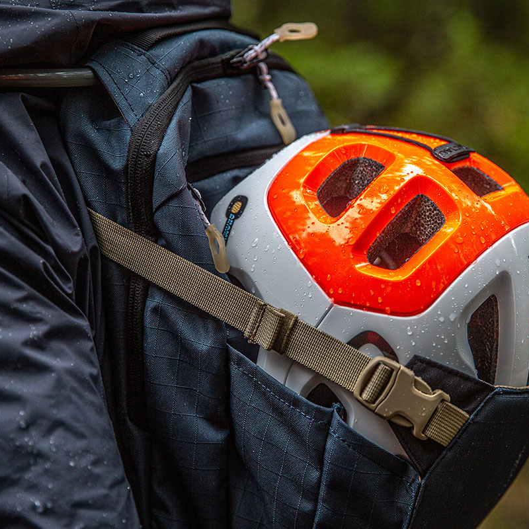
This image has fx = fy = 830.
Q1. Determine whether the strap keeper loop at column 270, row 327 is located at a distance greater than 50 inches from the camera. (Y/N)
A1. N

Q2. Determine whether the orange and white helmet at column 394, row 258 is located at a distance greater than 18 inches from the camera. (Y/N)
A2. Y

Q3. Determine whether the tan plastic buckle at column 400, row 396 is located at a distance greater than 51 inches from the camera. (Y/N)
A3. N

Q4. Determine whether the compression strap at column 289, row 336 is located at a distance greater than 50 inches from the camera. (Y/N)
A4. N

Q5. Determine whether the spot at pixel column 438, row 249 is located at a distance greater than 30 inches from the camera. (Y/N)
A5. N

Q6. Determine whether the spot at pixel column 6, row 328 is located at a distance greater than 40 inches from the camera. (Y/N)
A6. N

